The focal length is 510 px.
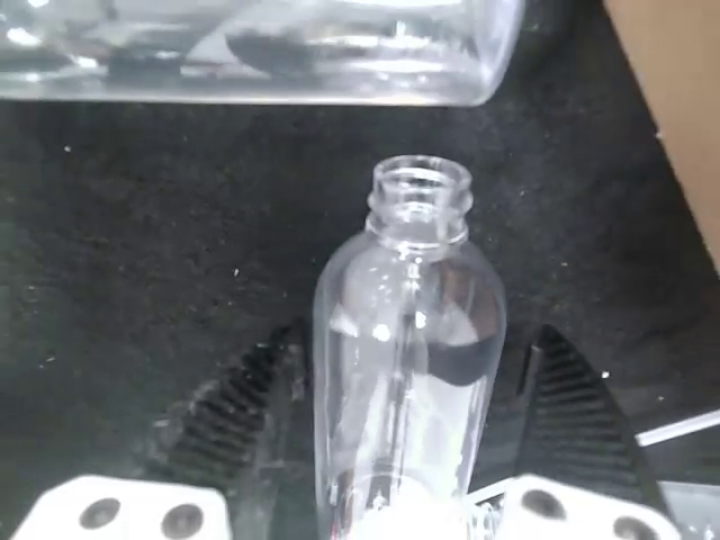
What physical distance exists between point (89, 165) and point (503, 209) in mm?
100

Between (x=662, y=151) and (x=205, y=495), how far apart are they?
11.3 centimetres

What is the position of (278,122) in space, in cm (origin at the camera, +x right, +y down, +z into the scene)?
(-1.7, -3.1, 11.4)

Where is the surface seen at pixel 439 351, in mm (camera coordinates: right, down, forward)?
(19, 19, 112)

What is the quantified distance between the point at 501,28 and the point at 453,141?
2.4 centimetres

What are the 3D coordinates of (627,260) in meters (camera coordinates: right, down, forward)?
(0.067, -0.001, 0.126)

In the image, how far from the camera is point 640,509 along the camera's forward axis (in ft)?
0.240

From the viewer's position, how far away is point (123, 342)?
15.3 centimetres

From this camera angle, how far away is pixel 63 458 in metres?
0.185

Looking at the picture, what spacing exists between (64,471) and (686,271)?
0.213 metres

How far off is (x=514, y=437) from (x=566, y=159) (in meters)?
0.091

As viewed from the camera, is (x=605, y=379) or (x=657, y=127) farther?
(x=605, y=379)

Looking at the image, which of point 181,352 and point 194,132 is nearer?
point 194,132

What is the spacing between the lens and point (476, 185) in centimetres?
11.9

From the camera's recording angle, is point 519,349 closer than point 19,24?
No

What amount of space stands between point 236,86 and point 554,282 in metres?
0.090

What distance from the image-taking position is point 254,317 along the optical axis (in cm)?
14.4

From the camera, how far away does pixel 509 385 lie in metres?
0.143

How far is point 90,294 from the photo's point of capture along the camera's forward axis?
0.473ft

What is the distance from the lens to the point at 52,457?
186 millimetres

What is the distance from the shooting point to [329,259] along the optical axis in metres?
0.132
